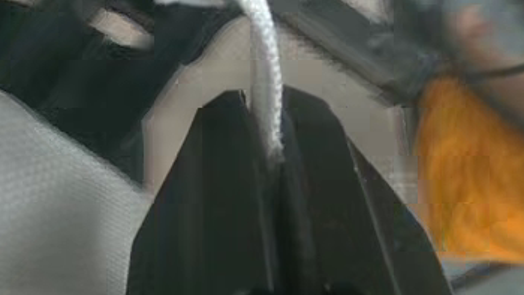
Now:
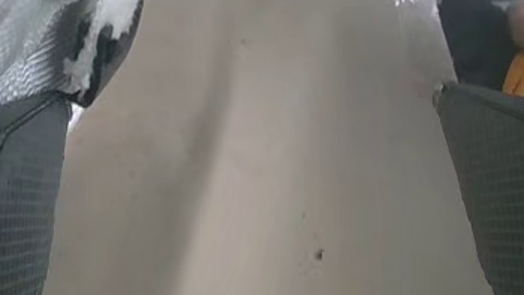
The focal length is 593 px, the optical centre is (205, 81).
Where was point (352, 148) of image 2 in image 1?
hidden
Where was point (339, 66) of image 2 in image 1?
hidden
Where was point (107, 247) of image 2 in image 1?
out of view
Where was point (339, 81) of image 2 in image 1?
hidden
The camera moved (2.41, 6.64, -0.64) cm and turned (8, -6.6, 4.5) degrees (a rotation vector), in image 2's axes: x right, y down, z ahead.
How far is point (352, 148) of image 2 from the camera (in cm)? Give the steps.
In image 1: hidden, so can't triangulate
Estimated depth ~ 17.8 cm
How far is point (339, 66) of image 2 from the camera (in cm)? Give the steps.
In image 1: hidden, so can't triangulate
Estimated depth ~ 20.7 cm
